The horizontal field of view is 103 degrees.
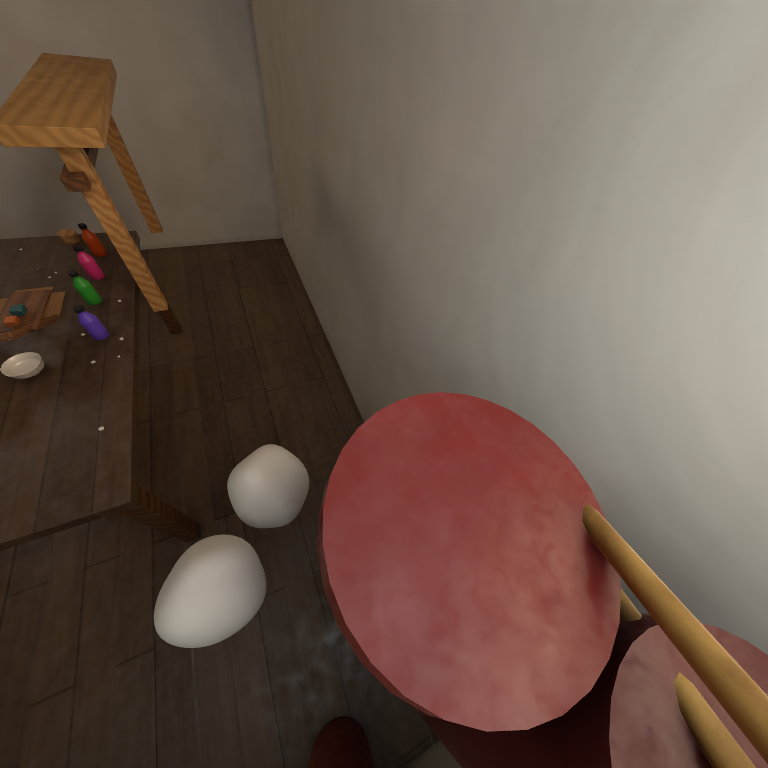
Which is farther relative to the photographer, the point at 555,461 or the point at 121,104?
the point at 121,104

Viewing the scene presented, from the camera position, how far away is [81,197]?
243.2 cm

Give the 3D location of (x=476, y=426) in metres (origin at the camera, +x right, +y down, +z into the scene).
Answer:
(0.131, 0.060, 0.427)

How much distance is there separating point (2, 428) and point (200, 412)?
3.101ft

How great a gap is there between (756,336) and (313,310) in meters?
2.661

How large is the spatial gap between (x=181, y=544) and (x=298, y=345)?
1488 millimetres

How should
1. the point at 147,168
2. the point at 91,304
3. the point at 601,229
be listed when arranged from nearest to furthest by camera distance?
the point at 601,229
the point at 91,304
the point at 147,168

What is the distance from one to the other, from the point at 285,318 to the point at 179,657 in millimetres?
2180

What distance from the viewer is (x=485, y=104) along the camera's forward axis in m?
0.599

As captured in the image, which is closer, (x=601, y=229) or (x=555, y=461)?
(x=555, y=461)

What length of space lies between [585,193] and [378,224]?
2.678 ft

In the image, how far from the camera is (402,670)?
0.870 feet

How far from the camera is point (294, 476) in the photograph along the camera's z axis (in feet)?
2.722

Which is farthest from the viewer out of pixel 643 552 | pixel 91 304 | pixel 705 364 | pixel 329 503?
pixel 91 304

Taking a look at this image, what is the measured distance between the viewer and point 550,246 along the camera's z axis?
551 mm

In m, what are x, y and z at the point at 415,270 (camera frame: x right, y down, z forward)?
(0.104, -0.374, 0.993)

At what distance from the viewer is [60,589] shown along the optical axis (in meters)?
1.380

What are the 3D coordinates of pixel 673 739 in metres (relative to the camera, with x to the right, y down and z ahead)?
(0.253, 0.310, 0.263)

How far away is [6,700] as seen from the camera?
1.170 m

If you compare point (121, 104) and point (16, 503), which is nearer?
point (16, 503)

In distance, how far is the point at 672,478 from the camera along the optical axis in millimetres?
466

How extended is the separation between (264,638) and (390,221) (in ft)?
6.085

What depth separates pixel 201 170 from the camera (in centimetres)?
260.3
